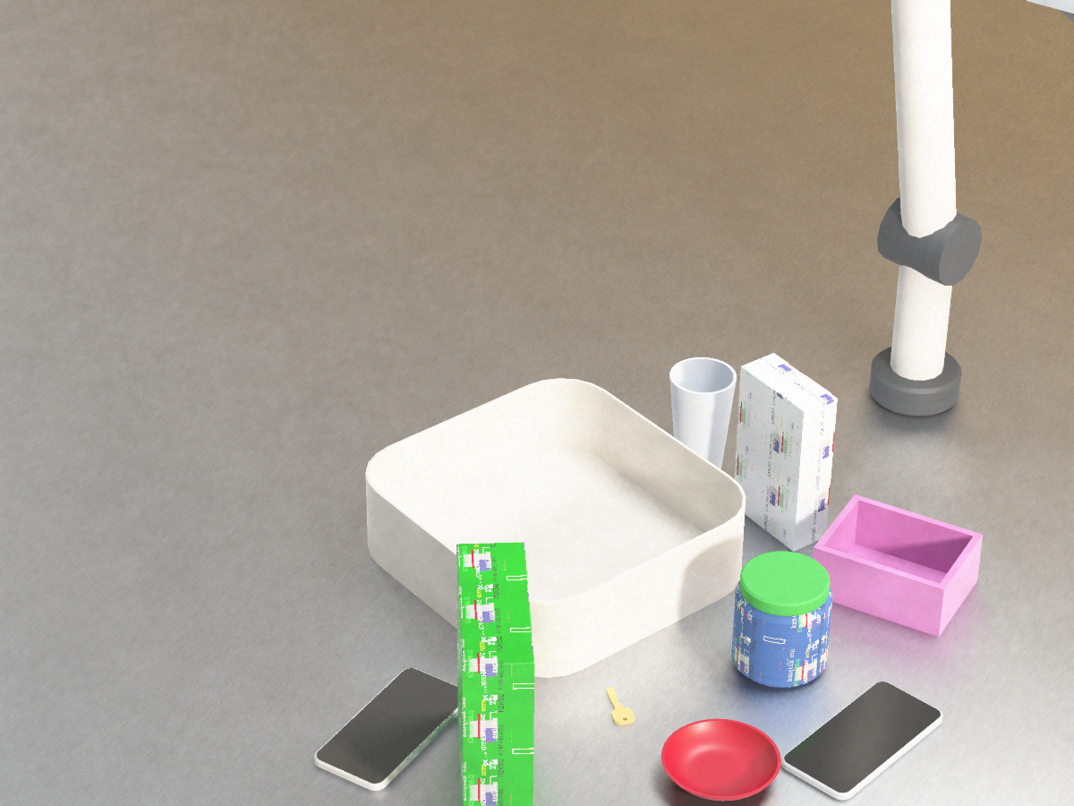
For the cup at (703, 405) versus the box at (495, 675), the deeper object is the cup.
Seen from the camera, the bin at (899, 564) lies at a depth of 280 cm.
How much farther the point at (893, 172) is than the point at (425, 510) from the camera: 58 cm.
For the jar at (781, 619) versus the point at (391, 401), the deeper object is the point at (391, 401).
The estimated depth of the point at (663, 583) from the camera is 269 cm.
